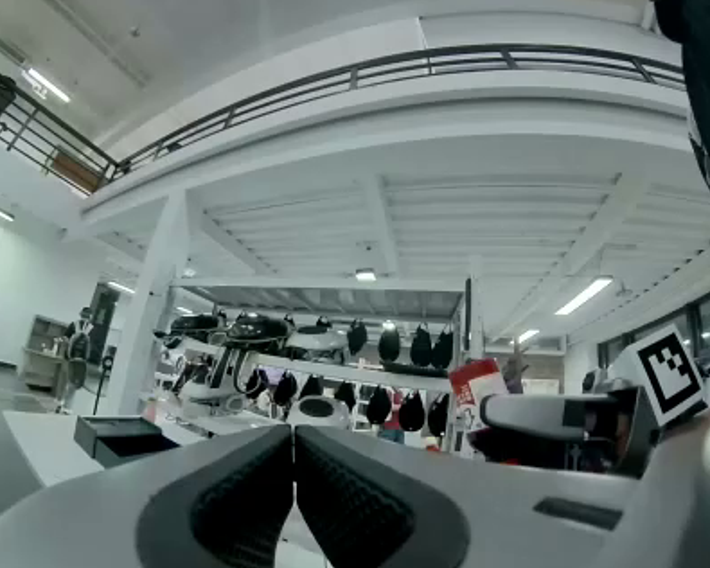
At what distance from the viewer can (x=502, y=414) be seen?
188 mm

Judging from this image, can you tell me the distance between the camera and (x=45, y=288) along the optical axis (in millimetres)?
2717

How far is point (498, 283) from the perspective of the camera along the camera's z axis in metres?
3.57

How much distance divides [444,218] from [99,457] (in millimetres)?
2732

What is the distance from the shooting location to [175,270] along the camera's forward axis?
177.3cm

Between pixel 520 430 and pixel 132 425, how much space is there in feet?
3.25

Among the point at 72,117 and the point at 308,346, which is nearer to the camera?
the point at 308,346

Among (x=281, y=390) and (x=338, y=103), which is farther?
(x=281, y=390)

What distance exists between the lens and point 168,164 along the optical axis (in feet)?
6.50

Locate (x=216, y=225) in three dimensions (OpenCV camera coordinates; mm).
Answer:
(-1568, -698, 2822)

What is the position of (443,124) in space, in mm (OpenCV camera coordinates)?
(521, -885, 1431)

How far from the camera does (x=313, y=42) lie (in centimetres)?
273.7

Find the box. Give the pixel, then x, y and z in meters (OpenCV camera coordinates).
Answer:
(124, 435), at (-0.622, 0.433, 0.520)

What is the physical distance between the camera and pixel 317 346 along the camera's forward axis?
4.518ft

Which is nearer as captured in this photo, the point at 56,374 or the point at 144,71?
the point at 56,374

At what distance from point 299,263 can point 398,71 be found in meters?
2.53

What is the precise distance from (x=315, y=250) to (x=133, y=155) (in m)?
3.07

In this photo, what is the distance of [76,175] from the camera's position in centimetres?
249.8
